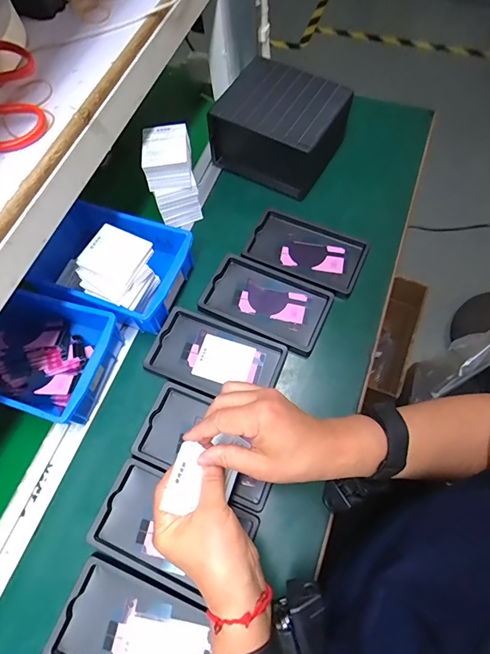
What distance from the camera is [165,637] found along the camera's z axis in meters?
0.379

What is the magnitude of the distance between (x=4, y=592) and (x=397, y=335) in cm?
107.4

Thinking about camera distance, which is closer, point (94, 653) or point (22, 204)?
point (22, 204)

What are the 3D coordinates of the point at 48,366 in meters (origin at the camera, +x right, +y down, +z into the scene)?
(-0.238, 0.047, 0.477)

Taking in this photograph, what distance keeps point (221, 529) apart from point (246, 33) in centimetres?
66.2

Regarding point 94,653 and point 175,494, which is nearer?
point 175,494

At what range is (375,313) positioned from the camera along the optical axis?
1.695ft

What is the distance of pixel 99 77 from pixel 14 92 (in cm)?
8.2

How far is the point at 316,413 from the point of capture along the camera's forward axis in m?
0.479

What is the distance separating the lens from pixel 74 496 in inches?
17.49

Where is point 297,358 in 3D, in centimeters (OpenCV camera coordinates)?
(6.5, 4.0, 49.2)

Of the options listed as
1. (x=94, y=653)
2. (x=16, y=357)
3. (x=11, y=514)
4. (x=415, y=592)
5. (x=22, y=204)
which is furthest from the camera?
(x=16, y=357)

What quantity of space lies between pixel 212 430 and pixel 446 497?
0.683ft

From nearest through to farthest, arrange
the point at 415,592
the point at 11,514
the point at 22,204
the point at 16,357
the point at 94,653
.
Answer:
1. the point at 415,592
2. the point at 22,204
3. the point at 94,653
4. the point at 11,514
5. the point at 16,357

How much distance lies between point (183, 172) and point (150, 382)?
0.267 m

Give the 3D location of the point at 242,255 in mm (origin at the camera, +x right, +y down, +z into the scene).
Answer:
(-3, -100, 546)

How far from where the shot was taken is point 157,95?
737 millimetres

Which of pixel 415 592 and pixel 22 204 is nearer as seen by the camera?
pixel 415 592

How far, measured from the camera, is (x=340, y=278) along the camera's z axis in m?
0.537

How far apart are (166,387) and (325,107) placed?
42.6 centimetres

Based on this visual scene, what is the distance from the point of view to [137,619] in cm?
38.5

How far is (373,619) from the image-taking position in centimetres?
28.0

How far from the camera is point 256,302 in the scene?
0.529 metres
